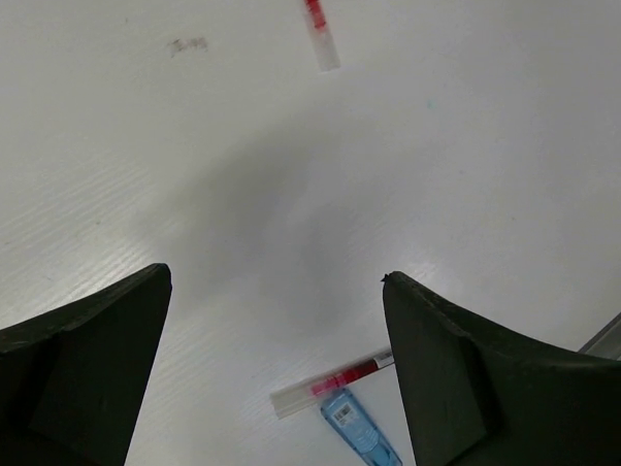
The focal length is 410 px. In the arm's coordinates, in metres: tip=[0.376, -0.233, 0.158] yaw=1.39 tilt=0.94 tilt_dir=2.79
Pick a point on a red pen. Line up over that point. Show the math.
Red pen: pixel (316, 20)
Where the gripper would land: (237, 262)
Offset right in the picture ≈ 0.054 m
Offset up in the picture ≈ 0.177 m
Picture right, in the arm's axes = (cos(yaw), sin(yaw)) = (cos(1.39), sin(1.39)) = (0.180, 0.984)
Picture up, in the arm's axes = (-sin(yaw), cos(yaw)) = (-0.984, 0.180)
Move = offset right · picture right + offset up · picture up = 0.054 · (0.180, 0.984) + 0.177 · (-0.984, 0.180) = (-0.164, 0.085) m
New position = tip + move = (0.376, -0.233) + (-0.164, 0.085) = (0.212, -0.148) m
Length of the move = √((-0.164)² + 0.085²) = 0.185 m
Already lined up (within 0.02 m)? 0.185 ≥ 0.02, so no
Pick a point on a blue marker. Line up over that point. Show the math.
Blue marker: pixel (361, 446)
Where the gripper would land: (237, 262)
Offset right in the picture ≈ 0.092 m
Offset up in the picture ≈ -0.138 m
Picture right, in the arm's axes = (cos(yaw), sin(yaw)) = (cos(1.39), sin(1.39)) = (0.180, 0.984)
Picture up, in the arm's axes = (-sin(yaw), cos(yaw)) = (-0.984, 0.180)
Move = offset right · picture right + offset up · picture up = 0.092 · (0.180, 0.984) + (-0.138) · (-0.984, 0.180) = (0.152, 0.066) m
New position = tip + move = (0.376, -0.233) + (0.152, 0.066) = (0.528, -0.167) m
Length of the move = √(0.152² + 0.066²) = 0.166 m
Already lined up (within 0.02 m)? 0.166 ≥ 0.02, so no
